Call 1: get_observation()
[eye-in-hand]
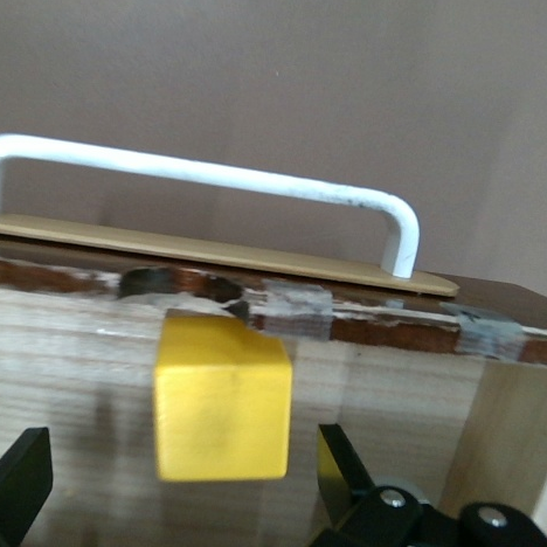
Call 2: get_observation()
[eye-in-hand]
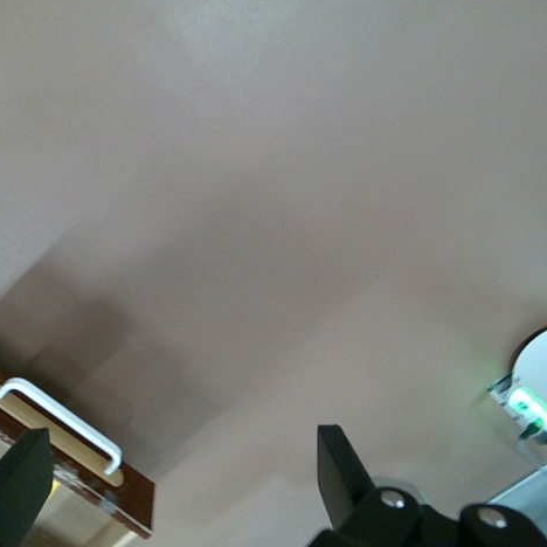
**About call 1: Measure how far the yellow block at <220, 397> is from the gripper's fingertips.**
2.4cm

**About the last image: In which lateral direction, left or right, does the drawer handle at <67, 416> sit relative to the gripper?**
Left

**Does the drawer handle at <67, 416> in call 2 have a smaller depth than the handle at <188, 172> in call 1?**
No

